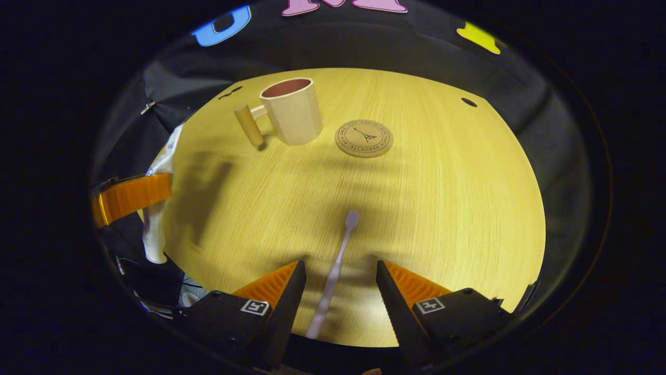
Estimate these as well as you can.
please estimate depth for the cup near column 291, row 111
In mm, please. 194mm
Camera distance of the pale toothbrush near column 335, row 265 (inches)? 6.2in
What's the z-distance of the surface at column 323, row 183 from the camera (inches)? 8.3in
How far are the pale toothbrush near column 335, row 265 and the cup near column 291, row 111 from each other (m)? 0.219m
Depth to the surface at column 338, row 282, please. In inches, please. 5.9in
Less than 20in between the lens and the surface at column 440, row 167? Yes
